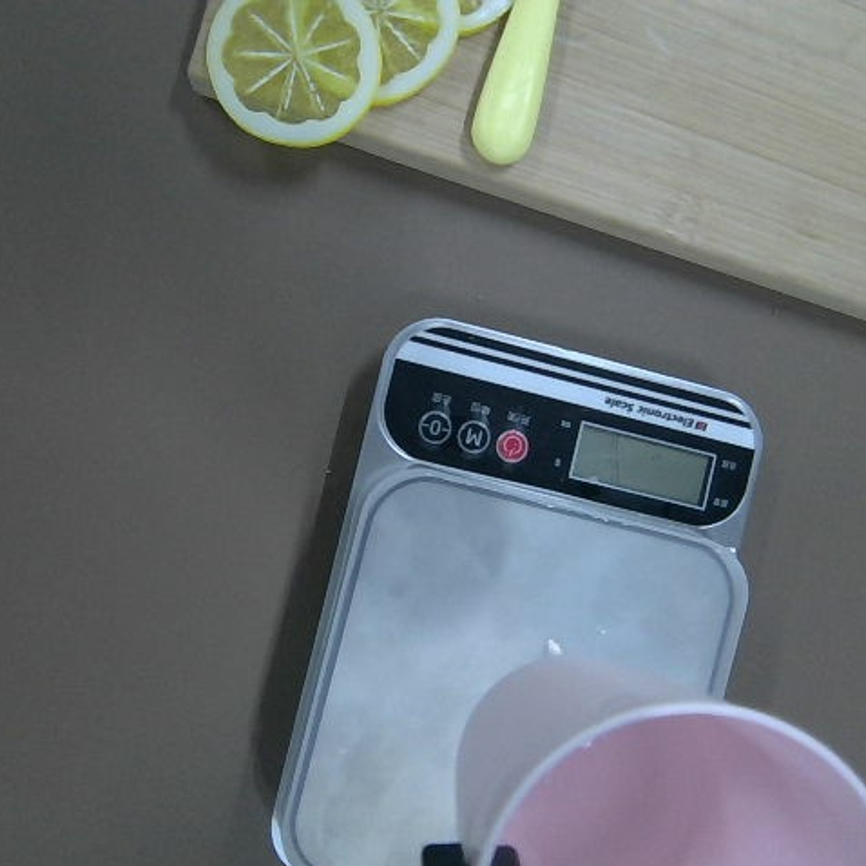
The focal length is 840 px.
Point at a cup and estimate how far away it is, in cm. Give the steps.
Location: (680, 798)
Edge pixels: (457, 762), (843, 762)
Apparent span = 843 − 457 = 386 px
Actual span ≈ 9.2 cm
Distance from the camera = focal length × actual span / apparent span = 840 × 9.2 / 386 = 20.0 cm
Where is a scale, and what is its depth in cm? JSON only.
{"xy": [428, 633], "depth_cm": 28.6}
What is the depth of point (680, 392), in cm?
31.2
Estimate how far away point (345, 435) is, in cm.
31.7
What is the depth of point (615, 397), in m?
0.309
